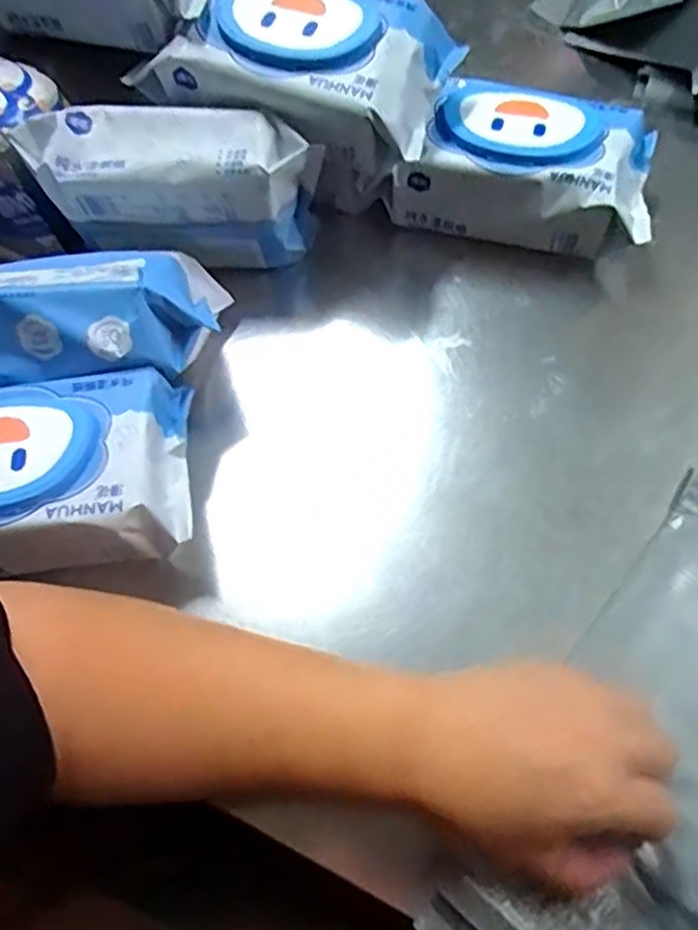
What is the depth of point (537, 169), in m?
0.511
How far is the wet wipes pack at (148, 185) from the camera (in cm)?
52.8
